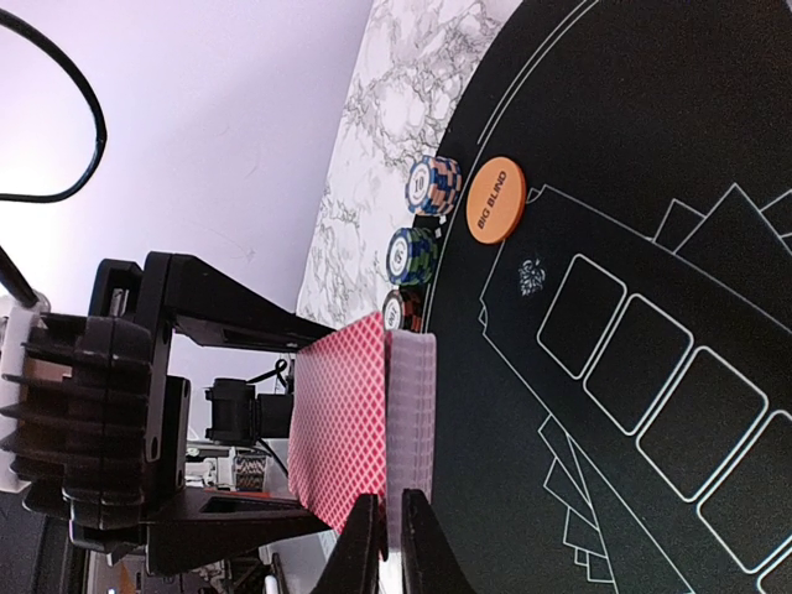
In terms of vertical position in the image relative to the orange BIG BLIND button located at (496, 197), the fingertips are further down.
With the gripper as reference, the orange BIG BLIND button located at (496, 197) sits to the right.
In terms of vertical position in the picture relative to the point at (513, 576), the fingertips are further up.
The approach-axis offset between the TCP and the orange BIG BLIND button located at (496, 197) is 0.16 m.
